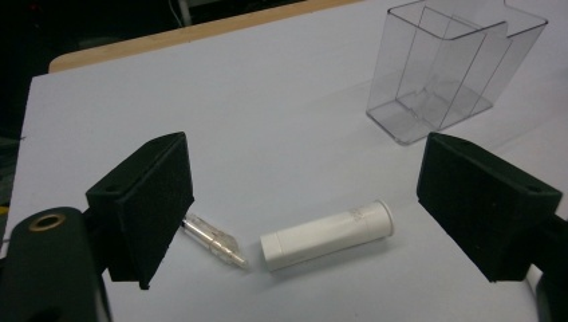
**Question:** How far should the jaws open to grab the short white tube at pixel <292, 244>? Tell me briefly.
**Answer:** In reality, the short white tube at pixel <292, 244> is 2.3 cm wide.

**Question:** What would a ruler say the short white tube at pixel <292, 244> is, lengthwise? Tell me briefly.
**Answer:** The real-world length of the short white tube at pixel <292, 244> comes to approximately 8.7 cm.

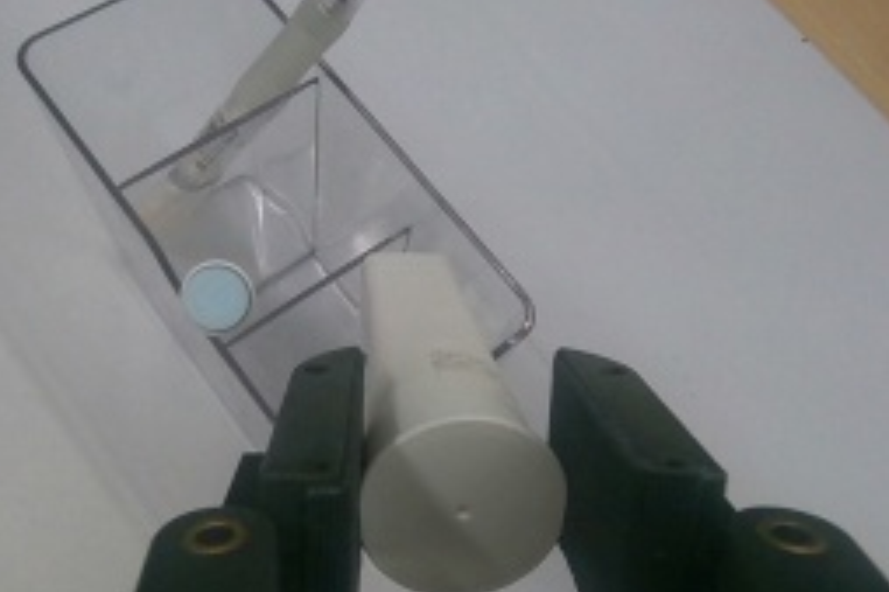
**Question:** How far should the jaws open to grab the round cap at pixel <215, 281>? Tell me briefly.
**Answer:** In reality, the round cap at pixel <215, 281> is 1.1 cm wide.

